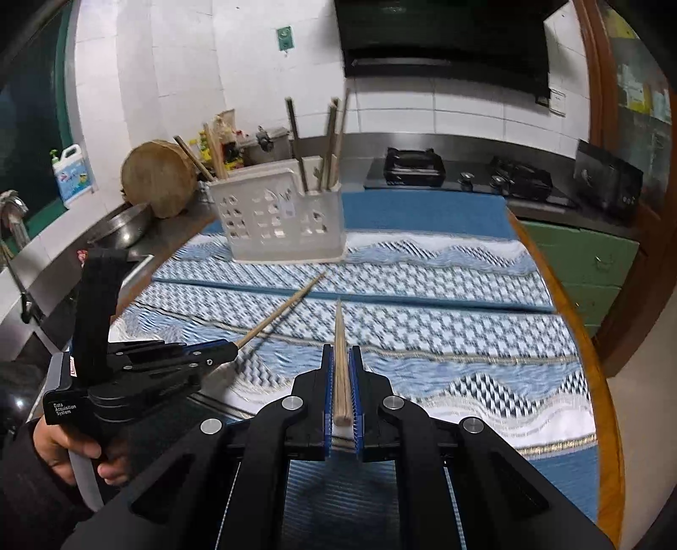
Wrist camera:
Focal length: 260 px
Operator: What depth does the camera see pixel (309, 122) at in centimeters?
Robot: 100.8
Operator: Can you measure pixel (309, 122) to pixel (157, 303) in centimeters?
Robot: 102.8
Operator: Pixel (230, 112) or pixel (432, 172): which one is nearer the camera?
Robot: pixel (432, 172)
Operator: Guess how far pixel (157, 303) is from the lens. Report lengths in centimeters.
Robot: 36.1
Operator: Next, the distance between pixel (222, 166) and pixel (405, 313). Report lengths in centimeters.
Robot: 34.9
Operator: distance from pixel (230, 112) to pixel (428, 400) in centimeters?
Robot: 136.0
Operator: Can you tell how far pixel (405, 313) is from the camera in centimeters?
Robot: 28.6
Operator: How much farther away does pixel (222, 166) sit than pixel (428, 400) in centimeters?
Robot: 15.2
